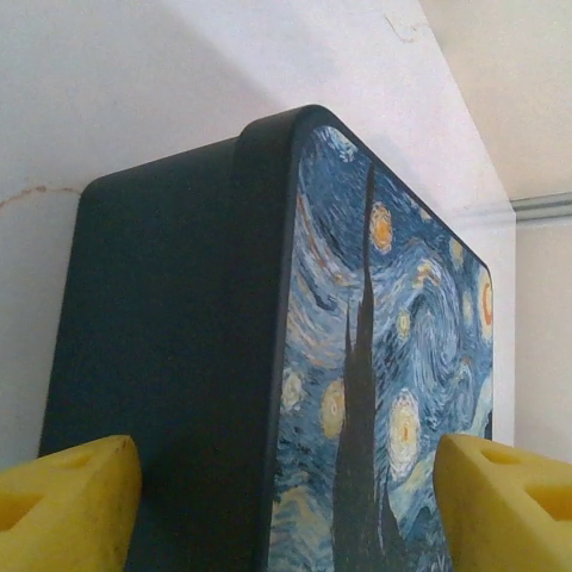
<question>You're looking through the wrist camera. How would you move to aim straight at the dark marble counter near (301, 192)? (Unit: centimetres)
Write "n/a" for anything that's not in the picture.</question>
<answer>n/a</answer>
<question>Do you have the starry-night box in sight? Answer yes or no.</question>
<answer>yes</answer>
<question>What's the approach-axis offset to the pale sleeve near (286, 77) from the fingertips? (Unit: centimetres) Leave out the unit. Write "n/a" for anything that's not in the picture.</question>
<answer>n/a</answer>
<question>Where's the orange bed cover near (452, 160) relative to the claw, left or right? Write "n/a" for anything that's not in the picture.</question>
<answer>n/a</answer>
